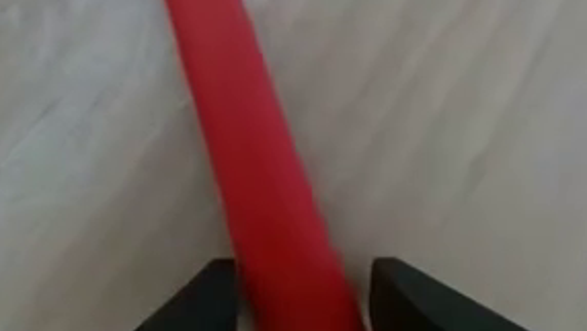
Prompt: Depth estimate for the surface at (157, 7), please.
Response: 9.6 cm

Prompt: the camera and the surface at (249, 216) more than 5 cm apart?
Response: yes

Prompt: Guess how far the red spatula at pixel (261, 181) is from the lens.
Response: 9.8 cm

